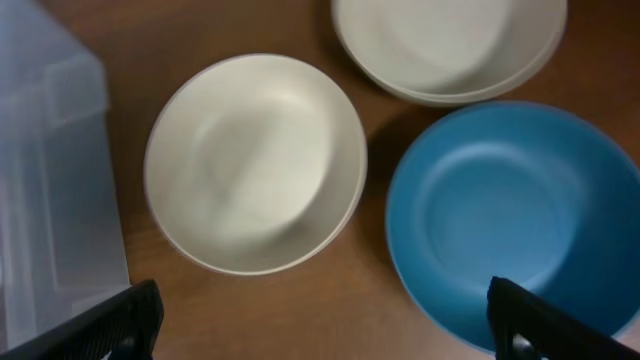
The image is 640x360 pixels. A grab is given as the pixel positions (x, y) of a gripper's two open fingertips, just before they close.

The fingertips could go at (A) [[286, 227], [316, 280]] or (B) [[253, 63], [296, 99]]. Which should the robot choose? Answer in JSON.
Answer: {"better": "A", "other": "slips"}

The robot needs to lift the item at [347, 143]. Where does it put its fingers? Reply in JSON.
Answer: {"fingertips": [[193, 280], [235, 198]]}

